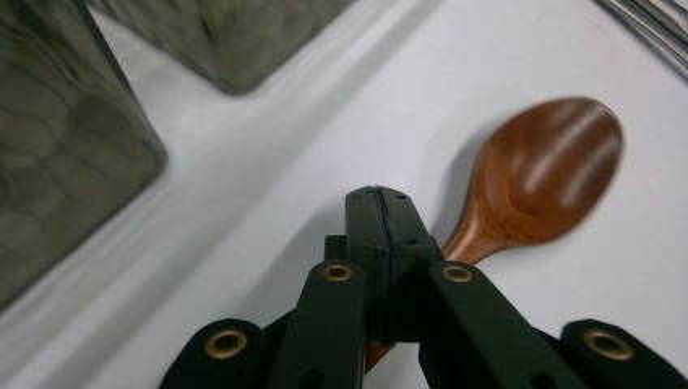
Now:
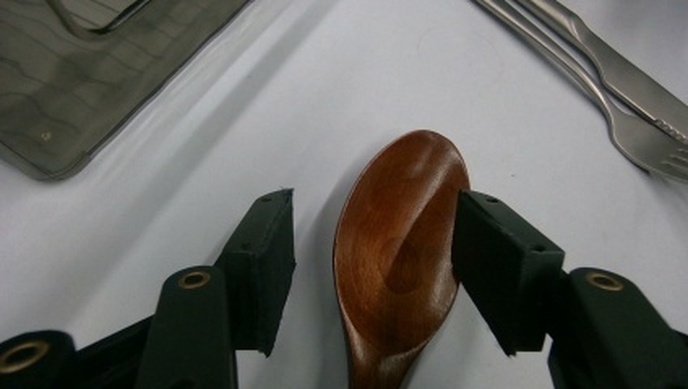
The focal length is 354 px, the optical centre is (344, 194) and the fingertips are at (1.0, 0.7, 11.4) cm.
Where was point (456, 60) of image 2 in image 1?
[571, 40]
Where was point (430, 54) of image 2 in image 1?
[547, 33]
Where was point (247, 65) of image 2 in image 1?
[389, 23]
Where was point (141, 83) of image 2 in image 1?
[307, 25]
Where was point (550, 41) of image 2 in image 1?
[662, 34]
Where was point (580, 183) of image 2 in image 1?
out of view
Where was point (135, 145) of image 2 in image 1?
[298, 75]
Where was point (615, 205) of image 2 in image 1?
out of view
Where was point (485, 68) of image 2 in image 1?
[598, 50]
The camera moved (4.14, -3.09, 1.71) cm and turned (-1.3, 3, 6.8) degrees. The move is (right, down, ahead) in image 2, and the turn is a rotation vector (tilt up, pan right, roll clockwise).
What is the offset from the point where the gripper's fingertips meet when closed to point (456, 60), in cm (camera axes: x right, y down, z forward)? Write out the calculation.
In image 1: (571, 40)
Lens distortion: small
Without the rotation = (571, 40) rotated by (1.3, -3, -6.8) degrees = (528, 11)
Disparity in x = 528 − 456 = 72 px
Pixels from centre = 528 − 344 = 184 px
Depth = (focal length × move right − pixels from centre × move ahead) / disparity = (354 × 4.14 − 184 × 1.71) / 72 = (1465.56 − 314.64) / 72 = 1150.92 / 72 = 16.0 cm
Right of the camera = (x − centre x) × depth / focal length = (456 − 344) × 16.0 / 354 = 5.1 cm
Down from the camera = (y − centre y) × depth / focal length = (60 − 194) × 16.0 / 354 = -6.1 cm
From the fingertips = (right, down, depth) − fingertips = (5.1, -6.1, 16.0) − (1.0, 0.7, 11.4) = (4.1, -6.8, 4.6) cm
Would closing now pinch that exact spot? no
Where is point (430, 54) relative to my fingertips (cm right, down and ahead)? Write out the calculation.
In image 1: (547, 33)
Lens distortion: small
Without the rotation = (547, 33) rotated by (1.3, -3, -6.8) degrees = (505, 6)
Disparity in x = 505 − 430 = 75 px
Pixels from centre = 505 − 344 = 161 px
Depth = (focal length × move right − pixels from centre × move ahead) / disparity = (354 × 4.14 − 161 × 1.71) / 75 = (1465.56 − 275.31) / 75 = 1190.25 / 75 = 15.9 cm
Right of the camera = (x − centre x) × depth / focal length = (430 − 344) × 15.9 / 354 = 3.9 cm
Down from the camera = (y − centre y) × depth / focal length = (54 − 194) × 15.9 / 354 = -6.3 cm
From the fingertips = (right, down, depth) − fingertips = (3.9, -6.3, 15.9) − (1.0, 0.7, 11.4) = (2.9, -7.0, 4.5) cm
Would closing now pinch that exact spot? no
